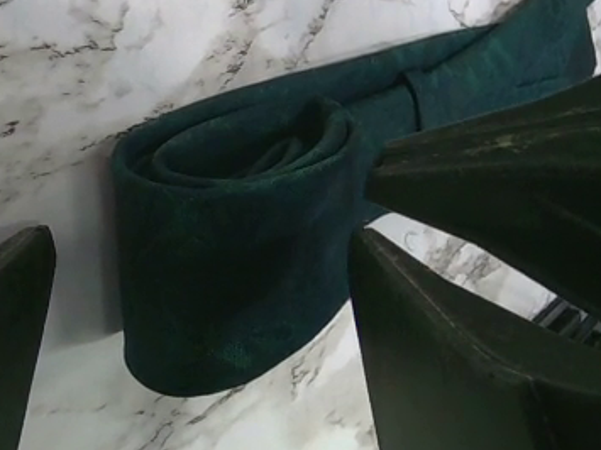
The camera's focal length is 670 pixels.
Q1. Left/right offset of the fabric at (241, 207) with respect to the end effector? Use m. Round it.
A1. 0.01 right

